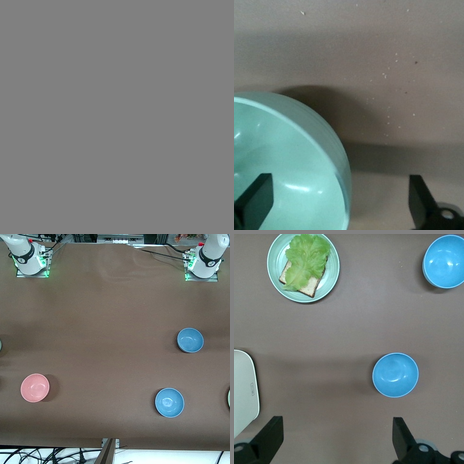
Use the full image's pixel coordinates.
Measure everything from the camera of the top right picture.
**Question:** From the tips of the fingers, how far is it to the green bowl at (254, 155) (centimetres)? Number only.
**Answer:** 9.8

